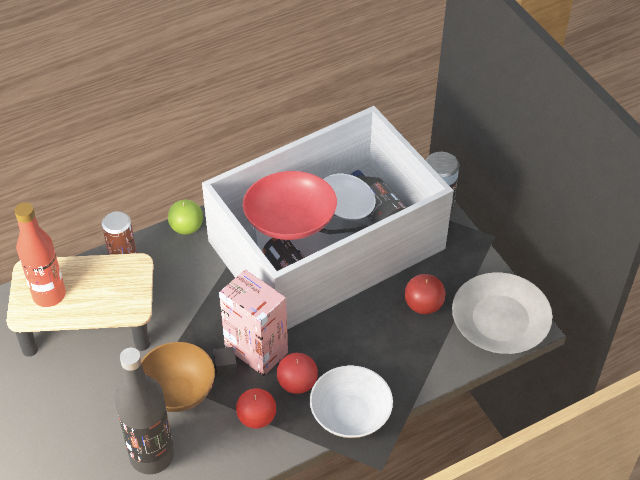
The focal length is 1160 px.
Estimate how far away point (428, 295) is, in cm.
210.3
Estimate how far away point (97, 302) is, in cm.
206.0
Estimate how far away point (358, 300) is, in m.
2.17
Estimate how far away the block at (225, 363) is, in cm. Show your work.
Actual span ≈ 5.0 cm
Endpoints: (223, 348), (227, 375)
Span in pixels = √((227 − 223)² + (375 − 348)²) = 27 px
Depth = focal length × actual span ÷ span in pixels = 1160 × 5.0 ÷ 27 = 214.8 cm
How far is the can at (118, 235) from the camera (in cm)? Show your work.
Actual span ≈ 7.9 cm
Endpoints: (114, 212), (122, 253)
Span in pixels = √((122 − 114)² + (253 − 212)²) = 42 px
Depth = focal length × actual span ÷ span in pixels = 1160 × 7.9 ÷ 42 = 218.2 cm
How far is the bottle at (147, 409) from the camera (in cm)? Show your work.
Actual span ≈ 7.4 cm
Endpoints: (118, 415), (165, 406)
Span in pixels = √((165 − 118)² + (415 − 406)²) = 48 px
Depth = focal length × actual span ÷ span in pixels = 1160 × 7.4 ÷ 48 = 178.8 cm
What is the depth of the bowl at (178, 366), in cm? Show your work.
Actual span ≈ 12.0 cm
Endpoints: (165, 344), (199, 402)
Span in pixels = √((199 − 165)² + (402 − 344)²) = 67 px
Depth = focal length × actual span ÷ span in pixels = 1160 × 12.0 ÷ 67 = 207.8 cm
